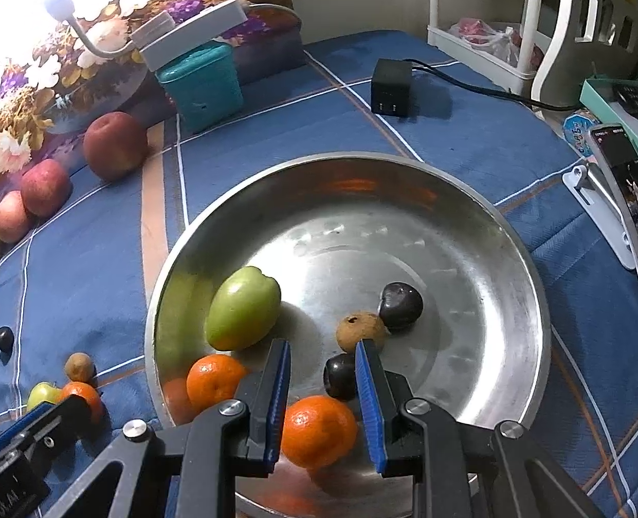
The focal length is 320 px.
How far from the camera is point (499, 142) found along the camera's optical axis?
25.7 cm

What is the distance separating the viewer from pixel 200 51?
0.260 meters

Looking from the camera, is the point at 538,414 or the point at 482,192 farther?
the point at 482,192

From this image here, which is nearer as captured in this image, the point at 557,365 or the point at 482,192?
the point at 557,365

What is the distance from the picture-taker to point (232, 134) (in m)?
0.303

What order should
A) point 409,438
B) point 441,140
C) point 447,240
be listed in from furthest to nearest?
1. point 441,140
2. point 447,240
3. point 409,438

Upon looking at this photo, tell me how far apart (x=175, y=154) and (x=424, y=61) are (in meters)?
0.342

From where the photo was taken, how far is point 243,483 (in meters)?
0.125

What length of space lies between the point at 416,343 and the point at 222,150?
24.7 centimetres

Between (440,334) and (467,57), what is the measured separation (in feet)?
1.515

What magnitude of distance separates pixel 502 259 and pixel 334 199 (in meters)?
0.124

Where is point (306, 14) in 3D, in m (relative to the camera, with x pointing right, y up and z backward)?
(-0.020, 0.383, -0.384)

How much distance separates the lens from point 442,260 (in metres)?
0.200

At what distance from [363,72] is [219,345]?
1.158 ft

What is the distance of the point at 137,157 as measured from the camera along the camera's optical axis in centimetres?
29.2

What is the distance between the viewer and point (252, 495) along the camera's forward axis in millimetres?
118

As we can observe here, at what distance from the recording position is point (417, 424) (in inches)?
2.73

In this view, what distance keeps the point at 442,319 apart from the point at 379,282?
4.7 centimetres

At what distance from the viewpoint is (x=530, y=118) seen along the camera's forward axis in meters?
0.276

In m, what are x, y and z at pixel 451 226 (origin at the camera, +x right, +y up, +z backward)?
(0.090, 0.023, -0.201)

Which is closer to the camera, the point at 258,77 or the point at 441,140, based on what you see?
the point at 441,140

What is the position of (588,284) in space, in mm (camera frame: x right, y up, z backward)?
(203, -17, -173)

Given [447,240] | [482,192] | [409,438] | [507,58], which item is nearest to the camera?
[409,438]
